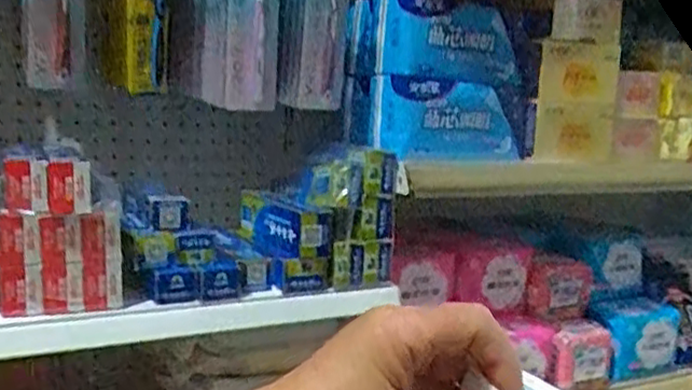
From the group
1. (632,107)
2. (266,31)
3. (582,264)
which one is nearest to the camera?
(266,31)

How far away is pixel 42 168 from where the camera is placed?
707 mm

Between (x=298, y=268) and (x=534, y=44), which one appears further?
(x=534, y=44)

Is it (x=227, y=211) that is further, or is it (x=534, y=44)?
(x=227, y=211)

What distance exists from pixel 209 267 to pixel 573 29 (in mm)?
571

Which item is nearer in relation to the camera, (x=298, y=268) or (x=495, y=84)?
(x=298, y=268)

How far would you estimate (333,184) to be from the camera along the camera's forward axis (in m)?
0.810

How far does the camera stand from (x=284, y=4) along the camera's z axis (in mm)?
804

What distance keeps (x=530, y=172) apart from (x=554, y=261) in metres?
0.192

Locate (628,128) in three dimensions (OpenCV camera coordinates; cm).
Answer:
(40.6, -9.5, 101.8)

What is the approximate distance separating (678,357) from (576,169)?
15.34 inches

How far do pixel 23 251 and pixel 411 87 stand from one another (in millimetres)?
475

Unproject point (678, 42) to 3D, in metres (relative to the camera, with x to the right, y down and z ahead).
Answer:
(0.506, -0.232, 1.079)

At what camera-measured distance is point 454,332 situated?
300mm

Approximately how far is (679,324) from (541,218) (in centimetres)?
30.2

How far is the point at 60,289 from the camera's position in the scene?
703mm

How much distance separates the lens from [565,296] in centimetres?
111.0

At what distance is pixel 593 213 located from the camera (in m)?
1.139

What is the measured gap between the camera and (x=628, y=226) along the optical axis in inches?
46.47

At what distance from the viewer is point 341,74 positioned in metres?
0.926

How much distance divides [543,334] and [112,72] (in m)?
0.684

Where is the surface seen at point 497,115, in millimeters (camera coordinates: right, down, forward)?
(198, -104, 927)

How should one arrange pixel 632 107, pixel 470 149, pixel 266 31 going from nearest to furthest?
pixel 266 31
pixel 470 149
pixel 632 107
